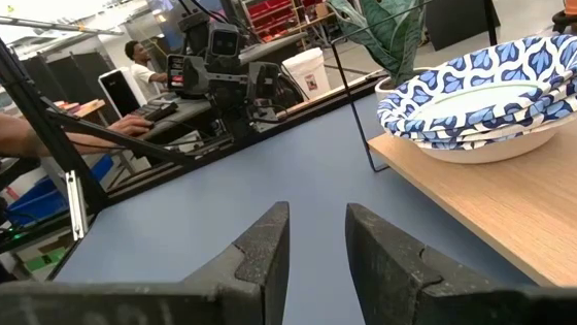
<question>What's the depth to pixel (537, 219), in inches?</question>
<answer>9.3 inches</answer>
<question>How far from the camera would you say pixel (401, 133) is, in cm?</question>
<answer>31.5 centimeters</answer>
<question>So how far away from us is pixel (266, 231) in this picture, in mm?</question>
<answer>81 millimeters</answer>
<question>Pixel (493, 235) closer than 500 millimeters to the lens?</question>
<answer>yes</answer>
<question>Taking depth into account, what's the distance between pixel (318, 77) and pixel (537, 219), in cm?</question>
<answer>315.6 centimeters</answer>
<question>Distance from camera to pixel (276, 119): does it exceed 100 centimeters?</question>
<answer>no</answer>
